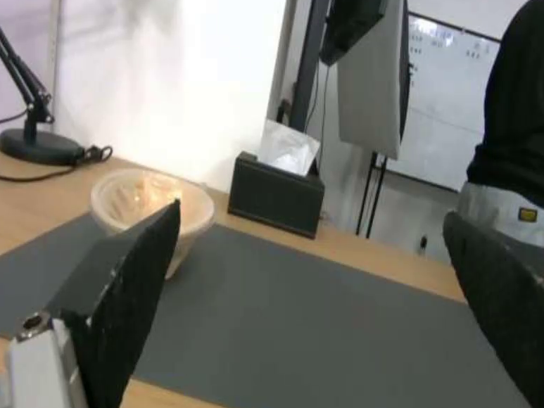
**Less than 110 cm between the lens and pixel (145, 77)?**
yes

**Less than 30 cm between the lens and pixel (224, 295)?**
no

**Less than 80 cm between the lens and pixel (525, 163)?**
no

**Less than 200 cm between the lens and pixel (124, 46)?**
yes

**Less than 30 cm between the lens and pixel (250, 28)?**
no

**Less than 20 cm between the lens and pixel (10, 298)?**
no

